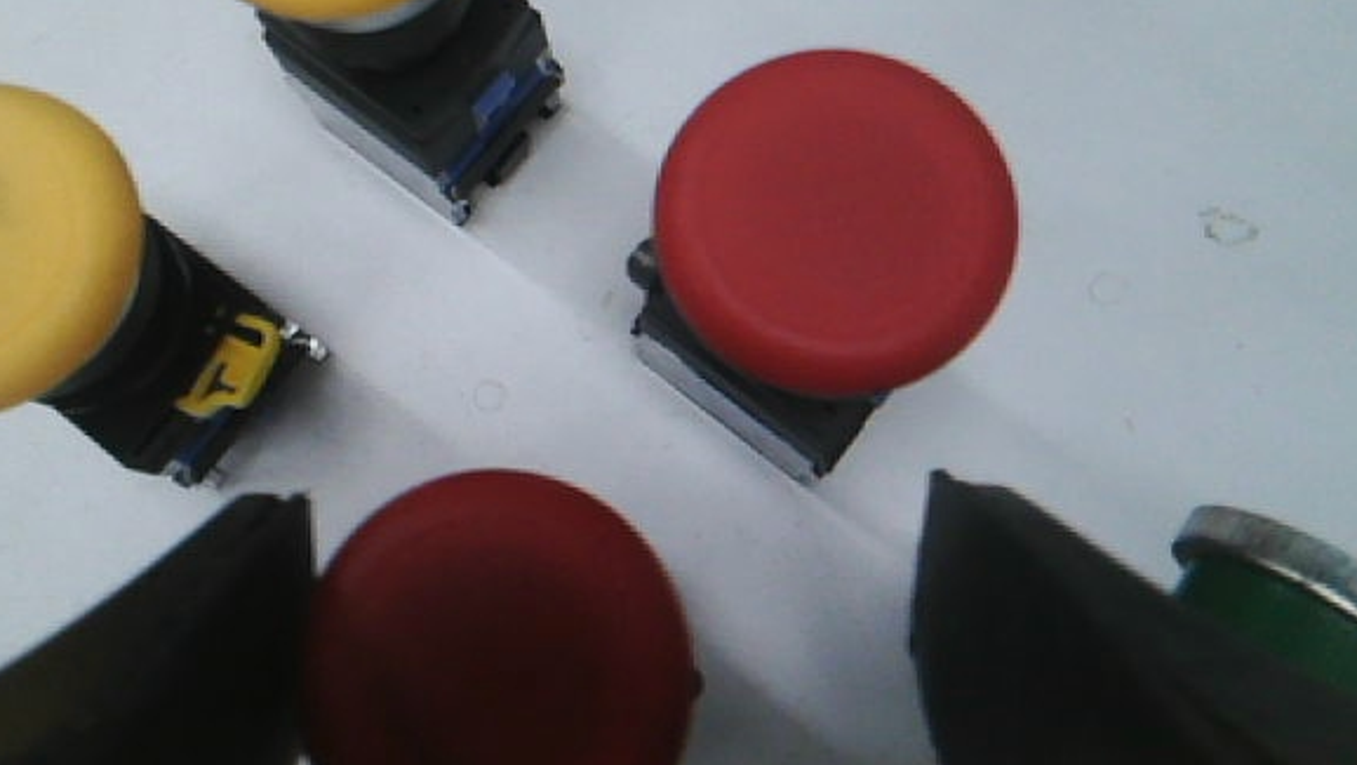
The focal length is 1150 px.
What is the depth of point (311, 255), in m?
0.20
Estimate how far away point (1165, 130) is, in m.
0.20
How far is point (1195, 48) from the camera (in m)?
0.21
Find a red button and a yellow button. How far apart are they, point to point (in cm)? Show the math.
Red button: pixel (838, 220), depth: about 12.1 cm
Yellow button: pixel (3, 227), depth: about 12.6 cm
Offset in the image plane: about 9.0 cm
Depth offset = 12.6 - 12.1 = 0.5 cm
Total distance = sqrt(offset in the image plane^2 + depth offset^2) = sqrt(9.0^2 + 0.5^2) = 9.0 cm
